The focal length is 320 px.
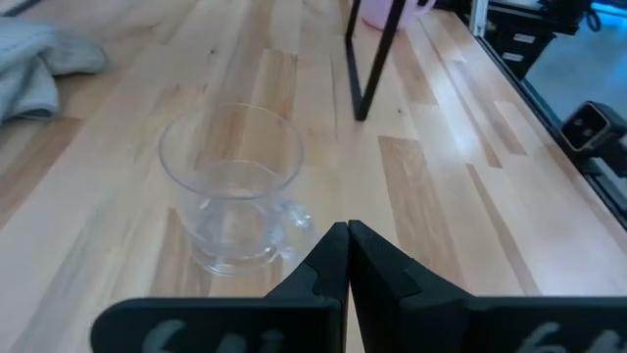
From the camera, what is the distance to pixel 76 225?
206 mm

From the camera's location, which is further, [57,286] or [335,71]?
[335,71]

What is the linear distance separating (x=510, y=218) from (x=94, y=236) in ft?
1.08

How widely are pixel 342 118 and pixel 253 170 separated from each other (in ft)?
0.41

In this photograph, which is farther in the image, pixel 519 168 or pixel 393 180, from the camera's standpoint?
pixel 519 168

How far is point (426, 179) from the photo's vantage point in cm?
29.7

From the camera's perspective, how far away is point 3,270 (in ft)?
0.59

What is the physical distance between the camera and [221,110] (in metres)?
0.31

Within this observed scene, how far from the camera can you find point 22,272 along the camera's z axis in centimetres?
18.1

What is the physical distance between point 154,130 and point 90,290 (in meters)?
0.14

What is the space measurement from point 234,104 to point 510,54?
0.70 meters

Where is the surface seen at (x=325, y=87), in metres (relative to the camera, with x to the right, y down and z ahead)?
(0.011, -0.109, 0.374)

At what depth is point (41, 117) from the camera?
0.26 metres

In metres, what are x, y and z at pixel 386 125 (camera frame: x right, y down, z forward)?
(0.076, -0.060, 0.346)

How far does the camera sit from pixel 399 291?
0.06 meters

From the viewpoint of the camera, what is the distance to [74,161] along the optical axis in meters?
0.24

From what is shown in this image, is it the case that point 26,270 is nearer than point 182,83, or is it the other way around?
point 26,270
